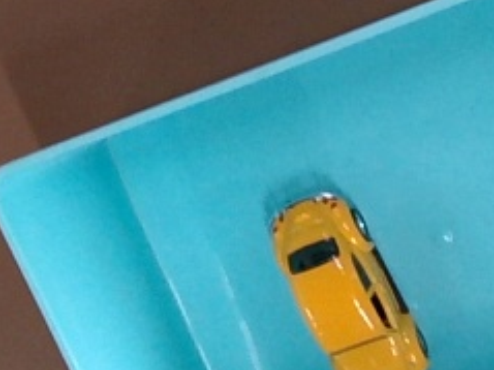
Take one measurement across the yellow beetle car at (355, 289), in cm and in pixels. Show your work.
Physical span: about 4.5 cm
Edges: (305, 316), (388, 273)
Span in pixels = sqrt((388 - 305)^2 + (316 - 273)^2) = 93 px
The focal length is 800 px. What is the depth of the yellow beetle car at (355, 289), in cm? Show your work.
Distance from the camera = focal length * physical span / span in pixels = 800 * 4.5 / 93 = 38.7 cm
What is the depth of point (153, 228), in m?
0.43
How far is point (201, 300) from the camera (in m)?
0.43
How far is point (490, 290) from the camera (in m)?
0.39
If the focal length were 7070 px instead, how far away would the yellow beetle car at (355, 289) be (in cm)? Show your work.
Distance from the camera = focal length * physical span / span in pixels = 7070 * 4.5 / 93 = 342.1 cm
